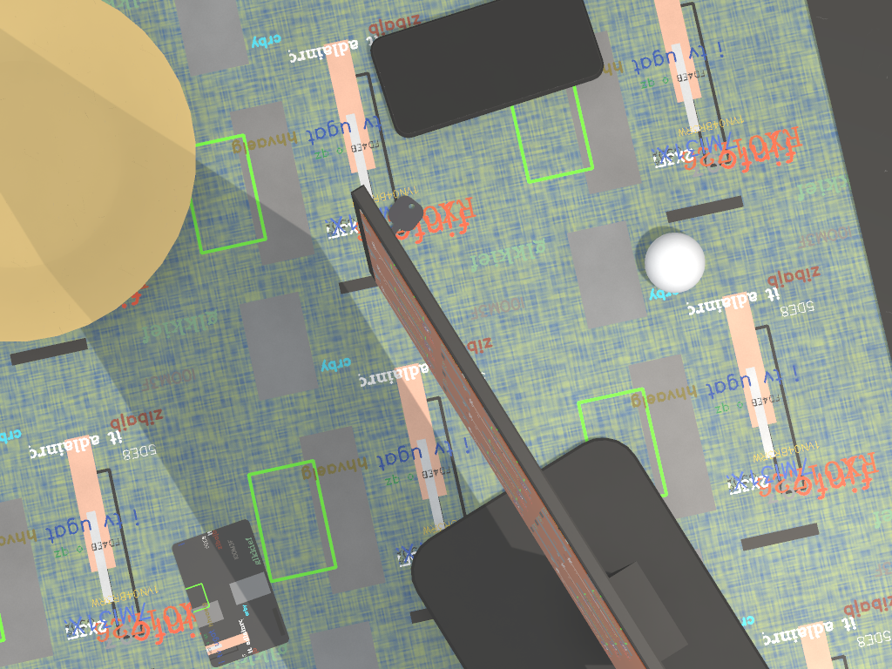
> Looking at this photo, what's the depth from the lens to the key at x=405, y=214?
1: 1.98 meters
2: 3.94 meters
1
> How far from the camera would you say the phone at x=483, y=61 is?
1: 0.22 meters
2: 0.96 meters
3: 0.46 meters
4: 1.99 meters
4
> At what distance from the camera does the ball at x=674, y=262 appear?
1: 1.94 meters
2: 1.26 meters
1
